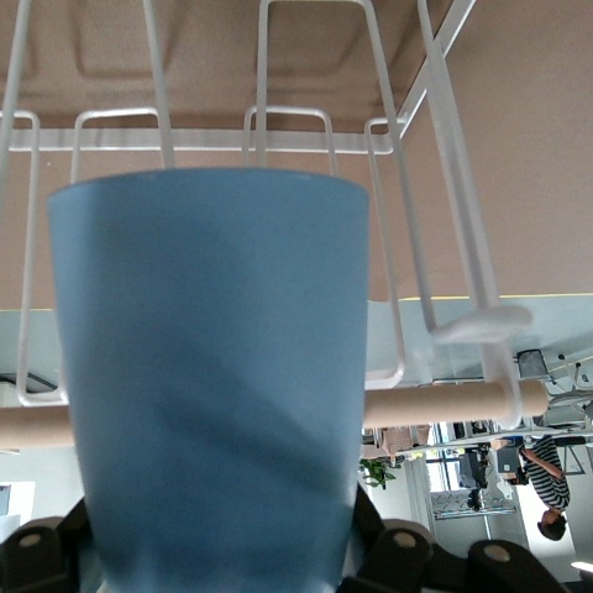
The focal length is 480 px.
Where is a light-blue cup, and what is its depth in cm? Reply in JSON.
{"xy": [211, 284], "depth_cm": 8.7}
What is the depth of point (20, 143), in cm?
26.9
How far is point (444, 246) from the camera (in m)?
0.441
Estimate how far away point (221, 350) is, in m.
0.090
